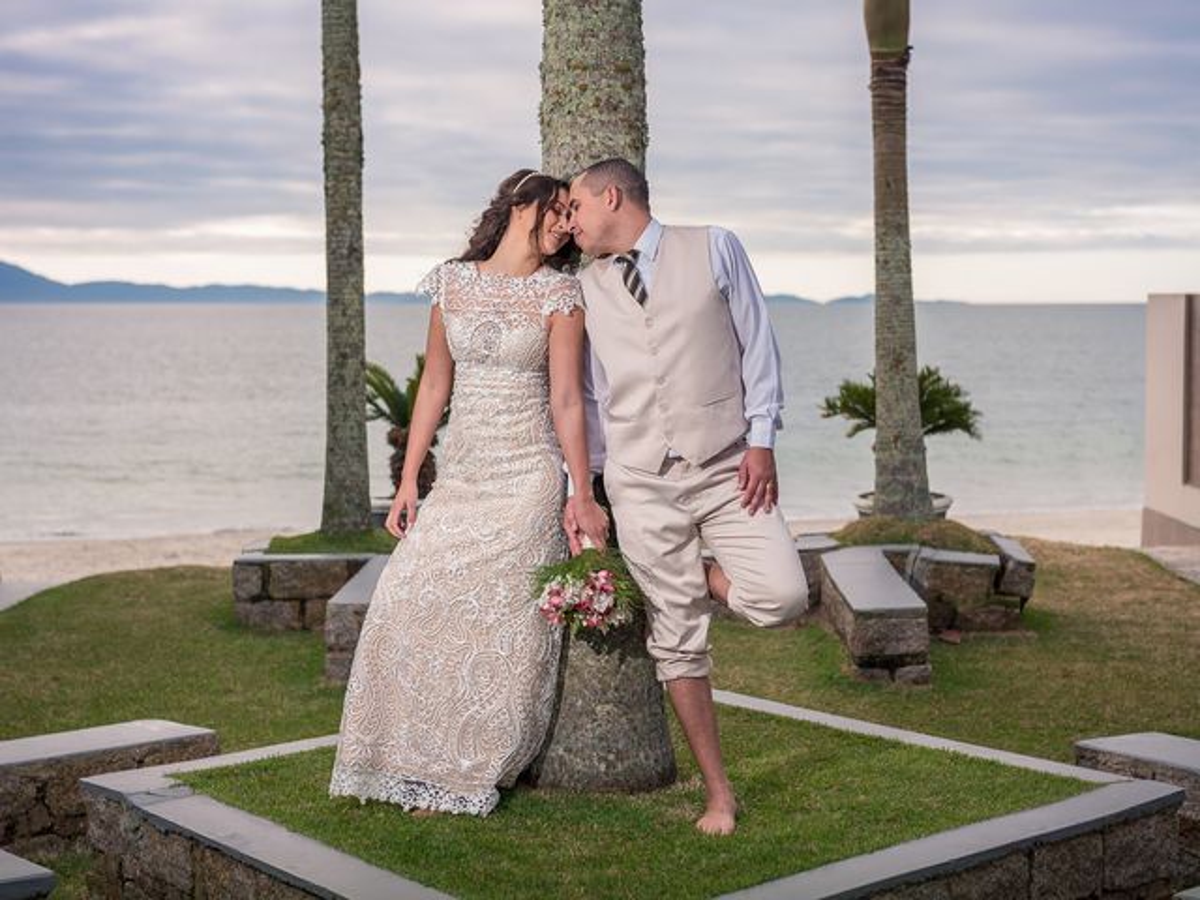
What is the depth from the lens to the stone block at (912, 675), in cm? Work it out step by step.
Opposite edges: (893, 677), (931, 673)
Real span across the view ≈ 21.2 cm
Span in the image = √((931 - 893)² + (677 - 673)²) = 38 px
Focal length ≈ 1670 px
Depth = focal length × real span / span in the image = 1670 × 21.2 / 38 = 931.7 cm
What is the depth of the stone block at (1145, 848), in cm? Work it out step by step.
Opposite edges: (1140, 817), (1140, 888)
Real span across the view ≈ 23.7 cm
Span in the image = 888 - 817 = 71 px
Depth = focal length × real span / span in the image = 1670 × 23.7 / 71 = 557.5 cm
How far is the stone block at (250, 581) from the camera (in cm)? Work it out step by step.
Opposite edges: (248, 557), (248, 601)
Real span across the view ≈ 29.1 cm
Span in the image = 601 - 557 = 44 px
Depth = focal length × real span / span in the image = 1670 × 29.1 / 44 = 1104.5 cm
